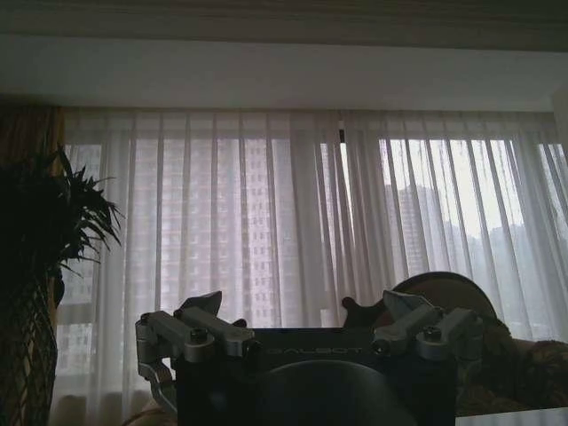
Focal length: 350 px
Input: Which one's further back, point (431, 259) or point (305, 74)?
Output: point (431, 259)
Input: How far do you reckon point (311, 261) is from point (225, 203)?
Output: about 2.3 ft
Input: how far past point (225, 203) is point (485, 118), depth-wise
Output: about 1.3 ft
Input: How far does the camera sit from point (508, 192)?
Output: about 8.7 ft
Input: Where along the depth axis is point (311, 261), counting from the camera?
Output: about 7.7 ft
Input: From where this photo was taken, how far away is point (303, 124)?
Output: about 8.4 ft
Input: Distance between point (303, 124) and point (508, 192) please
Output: about 5.4 ft
